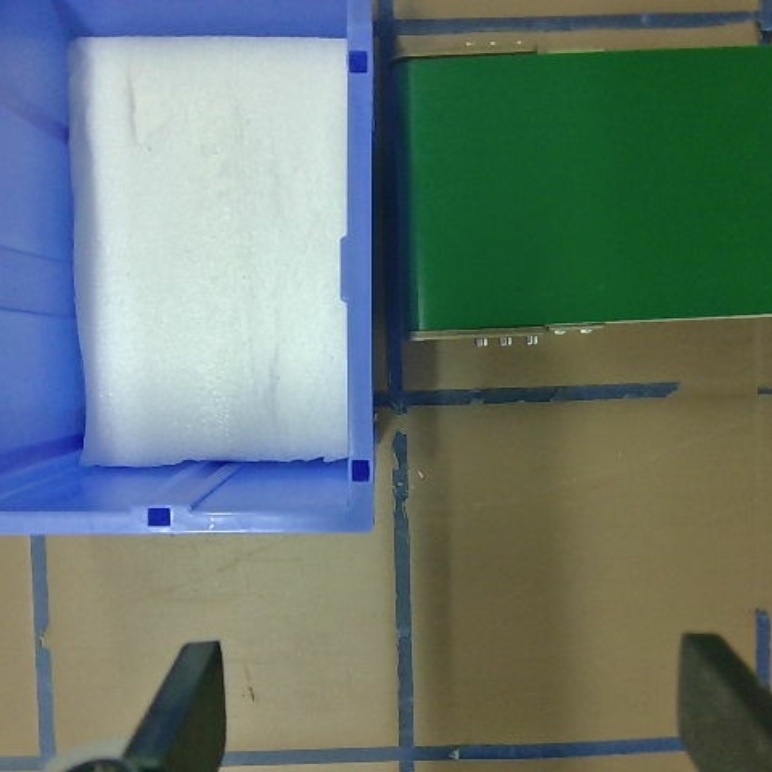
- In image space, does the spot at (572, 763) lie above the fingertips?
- no
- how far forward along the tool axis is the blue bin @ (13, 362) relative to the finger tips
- approx. 23.6 cm
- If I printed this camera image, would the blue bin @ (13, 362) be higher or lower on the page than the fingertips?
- higher
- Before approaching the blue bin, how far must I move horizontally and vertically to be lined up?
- left 21.0 cm / up 4.5 cm
